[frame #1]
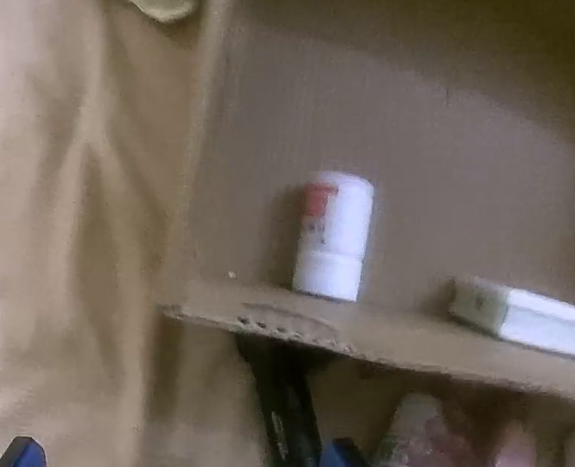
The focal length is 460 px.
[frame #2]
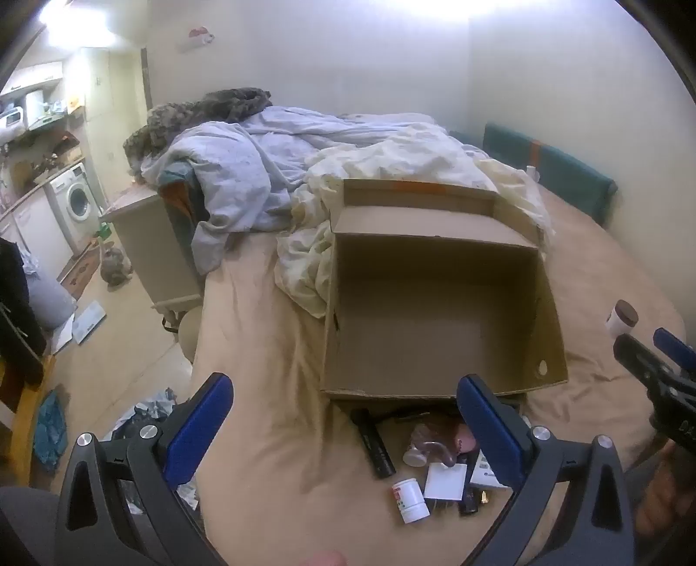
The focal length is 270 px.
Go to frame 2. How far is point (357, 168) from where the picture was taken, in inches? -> 19.2
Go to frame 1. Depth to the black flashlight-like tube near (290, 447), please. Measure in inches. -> 6.3
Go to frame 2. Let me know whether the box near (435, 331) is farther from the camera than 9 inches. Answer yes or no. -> yes
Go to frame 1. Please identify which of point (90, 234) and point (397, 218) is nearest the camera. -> point (90, 234)
